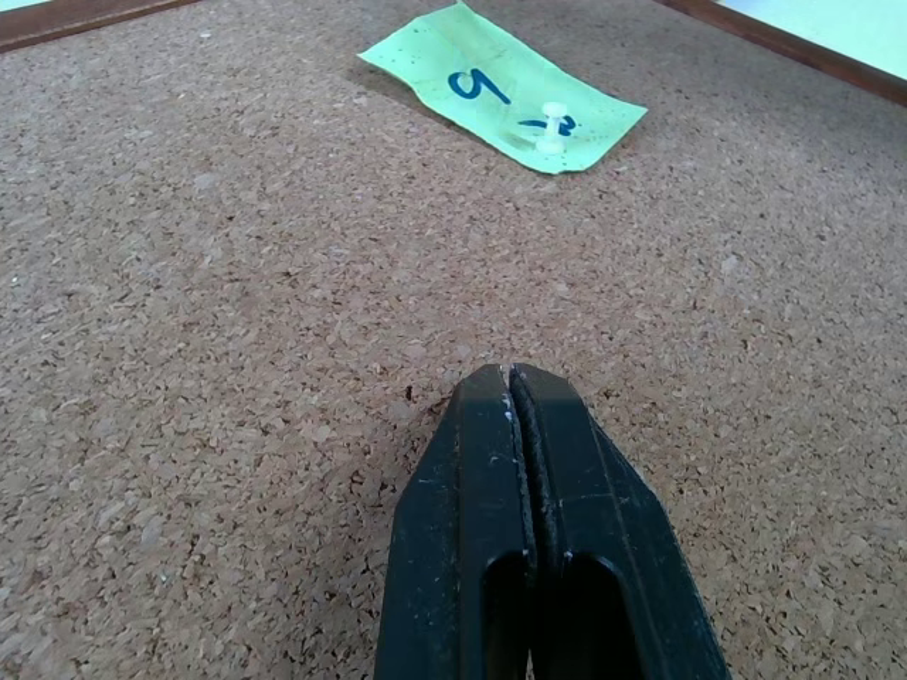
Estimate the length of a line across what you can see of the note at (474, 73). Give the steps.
Actual span ~ 7.7 cm
Edge pixels: (399, 30), (609, 151)
Span in pixels = sqrt((609 - 399)**2 + (151 - 30)**2) = 242 px
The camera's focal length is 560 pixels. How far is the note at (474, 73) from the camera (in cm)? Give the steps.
Depth = focal length * actual span / span in pixels = 560 * 7.7 / 242 = 17.8 cm
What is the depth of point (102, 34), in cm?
16.5
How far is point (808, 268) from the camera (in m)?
0.146
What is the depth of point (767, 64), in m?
0.217
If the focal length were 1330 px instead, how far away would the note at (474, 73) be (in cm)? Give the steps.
Depth = focal length * actual span / span in pixels = 1330 * 7.7 / 242 = 42.3 cm
